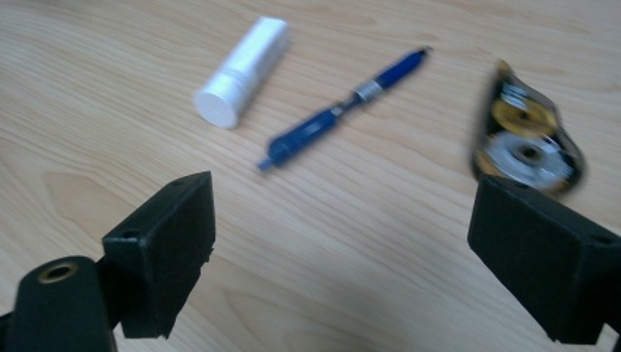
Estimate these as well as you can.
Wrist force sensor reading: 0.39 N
<question>What distance separates the blue pen at pixel <344, 109> from pixel <157, 247>? (in millimeters) Roughly is fine. Tell me briefly.</question>
<answer>Just about 143 millimeters.</answer>
<question>Say the depth of the white tube at pixel <242, 71>. (in millimeters) Roughly is fine. Tell me briefly.</question>
<answer>187 millimeters or so.</answer>
<question>In this photo, does pixel <148, 141> lie less than 100 millimeters from the point the shot was taken from?</question>
<answer>Nope</answer>
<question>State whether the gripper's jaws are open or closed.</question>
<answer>The gripper's jaws are open.</answer>
<question>depth from camera for pixel <138, 250>
(in millimeters) Roughly is fine. Answer in a sentence.</question>
<answer>That's 60 millimeters.</answer>
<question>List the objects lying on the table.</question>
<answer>A white cylindrical tube, a blue pen and a correction tape dispenser are on the table.</answer>
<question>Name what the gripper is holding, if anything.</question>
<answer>Nothing</answer>
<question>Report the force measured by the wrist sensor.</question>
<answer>The wrist force sensor reads 0.39 N.</answer>
